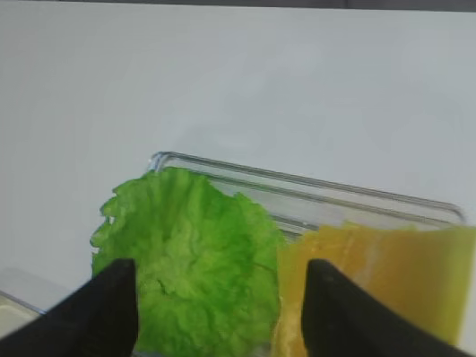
(1) How much do the fingers need to go left or right to get in line with the cheese at column 380, row 278 in cm?
Solution: About 8.8 cm right.
(2) Check whether the lettuce at column 192, row 278 sits less than 40 cm away from the jaw tips. (yes/no)
Solution: yes
(3) How far should the end effector advance along its axis to be level with the cheese at column 380, row 278 in cm?
Solution: It's 10.3 cm.
